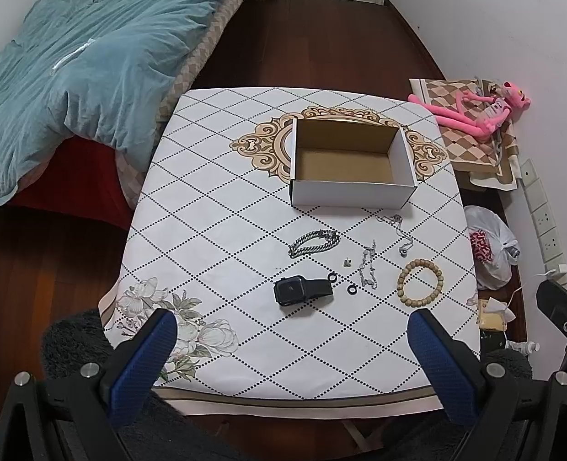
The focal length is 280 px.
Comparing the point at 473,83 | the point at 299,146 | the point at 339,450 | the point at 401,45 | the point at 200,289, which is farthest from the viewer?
the point at 401,45

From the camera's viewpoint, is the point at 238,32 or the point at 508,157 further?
the point at 238,32

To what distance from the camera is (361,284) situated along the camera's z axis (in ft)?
1.246

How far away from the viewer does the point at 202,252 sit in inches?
15.75

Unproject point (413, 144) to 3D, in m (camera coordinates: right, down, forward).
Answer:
(0.252, -0.168, 0.488)

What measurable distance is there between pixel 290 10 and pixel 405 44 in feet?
2.912

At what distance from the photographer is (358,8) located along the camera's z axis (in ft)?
5.631

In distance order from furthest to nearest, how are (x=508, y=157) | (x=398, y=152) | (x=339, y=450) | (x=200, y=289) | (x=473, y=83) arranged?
(x=473, y=83), (x=508, y=157), (x=339, y=450), (x=398, y=152), (x=200, y=289)

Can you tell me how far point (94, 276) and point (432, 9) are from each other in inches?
85.08

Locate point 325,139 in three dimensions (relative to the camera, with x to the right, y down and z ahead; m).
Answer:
(0.070, -0.153, 0.452)

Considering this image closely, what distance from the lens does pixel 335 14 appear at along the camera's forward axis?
162.0cm

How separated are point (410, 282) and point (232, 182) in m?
0.319

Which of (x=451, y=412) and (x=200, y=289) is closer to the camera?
(x=451, y=412)

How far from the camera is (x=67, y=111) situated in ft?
1.198

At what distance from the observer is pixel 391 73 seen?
4.227ft

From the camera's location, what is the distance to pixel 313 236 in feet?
1.339

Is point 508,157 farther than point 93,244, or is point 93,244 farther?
point 93,244

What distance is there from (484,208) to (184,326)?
98.5cm

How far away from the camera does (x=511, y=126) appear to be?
719mm

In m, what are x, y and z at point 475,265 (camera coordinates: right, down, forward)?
(0.605, 0.112, 0.733)

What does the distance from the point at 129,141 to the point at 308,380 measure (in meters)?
0.482

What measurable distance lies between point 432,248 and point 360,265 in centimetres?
13.0

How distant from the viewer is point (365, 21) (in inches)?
62.63
